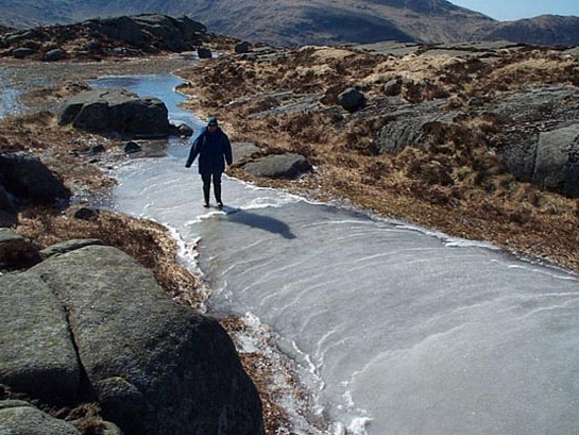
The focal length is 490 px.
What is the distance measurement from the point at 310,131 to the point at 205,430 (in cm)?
2489

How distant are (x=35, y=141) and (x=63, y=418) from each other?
23.7 metres

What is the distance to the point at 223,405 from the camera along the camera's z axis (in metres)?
6.96

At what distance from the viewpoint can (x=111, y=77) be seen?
57273 millimetres

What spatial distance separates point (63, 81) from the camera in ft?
163

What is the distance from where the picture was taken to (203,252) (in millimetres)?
15320

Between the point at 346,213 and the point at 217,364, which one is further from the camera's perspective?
the point at 346,213

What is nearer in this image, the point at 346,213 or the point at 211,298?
the point at 211,298

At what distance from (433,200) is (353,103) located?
46.1 ft

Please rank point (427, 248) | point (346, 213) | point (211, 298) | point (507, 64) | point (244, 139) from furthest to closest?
point (507, 64) → point (244, 139) → point (346, 213) → point (427, 248) → point (211, 298)

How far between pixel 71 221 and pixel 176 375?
11363 mm

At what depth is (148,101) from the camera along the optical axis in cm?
3135

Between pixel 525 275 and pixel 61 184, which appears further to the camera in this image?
pixel 61 184

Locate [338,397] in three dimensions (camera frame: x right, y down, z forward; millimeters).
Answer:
(968, 3550, 9682)

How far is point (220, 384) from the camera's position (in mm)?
7045

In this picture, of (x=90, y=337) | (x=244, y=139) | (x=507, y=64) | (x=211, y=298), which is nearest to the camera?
(x=90, y=337)

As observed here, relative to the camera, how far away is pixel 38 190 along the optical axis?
17895 mm

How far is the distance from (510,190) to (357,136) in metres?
9.75

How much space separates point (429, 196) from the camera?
794 inches

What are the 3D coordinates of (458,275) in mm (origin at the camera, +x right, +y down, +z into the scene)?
(4824, 1667, 13958)

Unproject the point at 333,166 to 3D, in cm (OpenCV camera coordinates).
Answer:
(216, -252, 2422)

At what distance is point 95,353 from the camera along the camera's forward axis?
21.0 ft

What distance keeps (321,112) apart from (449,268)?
20.6 meters
